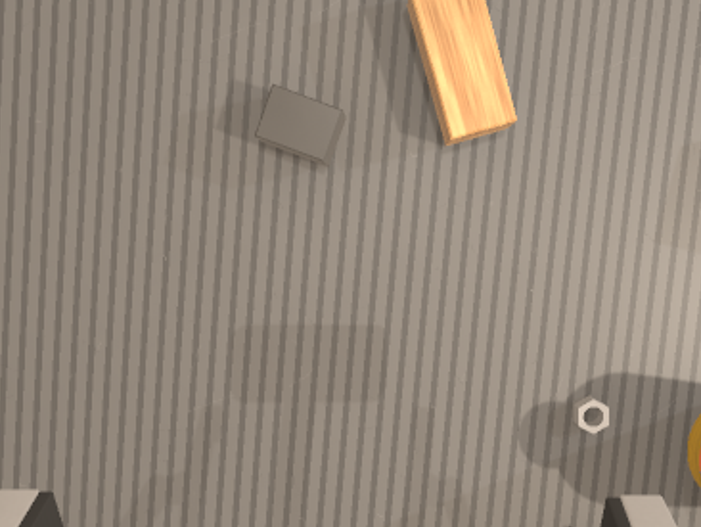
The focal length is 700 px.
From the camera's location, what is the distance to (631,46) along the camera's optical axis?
35.2cm

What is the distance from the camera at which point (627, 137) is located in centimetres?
35.5

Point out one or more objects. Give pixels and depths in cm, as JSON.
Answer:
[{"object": "block", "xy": [301, 125], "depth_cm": 33.6}, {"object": "nut", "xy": [598, 420], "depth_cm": 36.0}]

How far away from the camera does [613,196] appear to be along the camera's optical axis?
14.05 inches

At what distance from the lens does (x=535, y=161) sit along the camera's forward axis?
35.8 centimetres

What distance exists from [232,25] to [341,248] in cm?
12.5

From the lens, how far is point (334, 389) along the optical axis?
370 millimetres

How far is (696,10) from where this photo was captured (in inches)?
13.77

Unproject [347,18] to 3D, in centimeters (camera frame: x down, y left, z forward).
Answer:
(-12.4, 0.1, 35.9)

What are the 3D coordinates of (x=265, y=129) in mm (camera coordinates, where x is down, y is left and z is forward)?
(-63, 40, 337)

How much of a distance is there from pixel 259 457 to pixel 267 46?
213 mm

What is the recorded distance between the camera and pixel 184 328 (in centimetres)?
37.2

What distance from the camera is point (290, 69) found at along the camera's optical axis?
1.188ft
